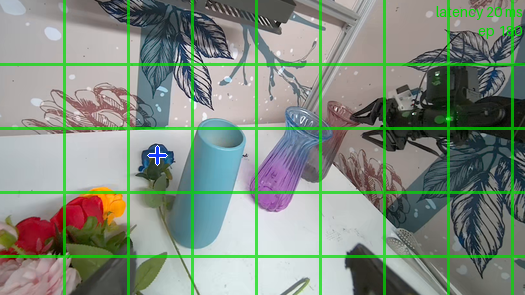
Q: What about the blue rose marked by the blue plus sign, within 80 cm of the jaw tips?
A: Yep.
